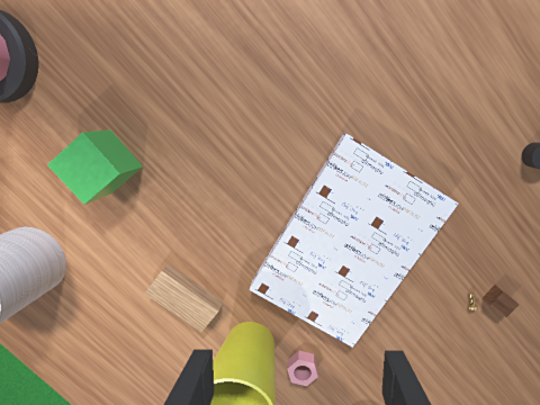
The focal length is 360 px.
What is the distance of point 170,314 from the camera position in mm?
437

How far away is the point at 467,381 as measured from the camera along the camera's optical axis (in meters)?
0.418

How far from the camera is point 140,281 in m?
0.431

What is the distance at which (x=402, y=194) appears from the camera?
1.140 feet

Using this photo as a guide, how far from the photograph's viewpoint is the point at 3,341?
1.540 ft

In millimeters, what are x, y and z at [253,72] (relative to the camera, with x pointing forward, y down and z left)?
(362, -129, 16)

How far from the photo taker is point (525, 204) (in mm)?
362

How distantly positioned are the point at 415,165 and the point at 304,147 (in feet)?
0.384

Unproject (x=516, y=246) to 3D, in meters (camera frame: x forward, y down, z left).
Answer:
(0.373, 0.048, -0.268)

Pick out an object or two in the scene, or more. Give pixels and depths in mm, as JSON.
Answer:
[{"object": "cup", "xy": [246, 367], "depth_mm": 340}, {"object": "bolt", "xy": [473, 304], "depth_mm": 387}, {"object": "book", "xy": [351, 241], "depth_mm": 365}, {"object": "nut", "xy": [303, 374], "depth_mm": 431}, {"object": "block", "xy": [185, 297], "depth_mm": 407}, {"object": "cube", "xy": [95, 164], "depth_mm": 351}]

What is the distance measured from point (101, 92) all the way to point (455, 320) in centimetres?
45.5

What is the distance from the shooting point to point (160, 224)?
0.411 m

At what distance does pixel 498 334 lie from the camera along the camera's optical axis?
15.73 inches

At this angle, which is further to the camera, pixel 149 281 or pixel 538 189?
pixel 149 281

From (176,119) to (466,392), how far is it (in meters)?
0.460

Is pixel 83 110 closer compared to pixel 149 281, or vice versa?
pixel 83 110

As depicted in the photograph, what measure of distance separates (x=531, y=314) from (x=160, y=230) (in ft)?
1.409
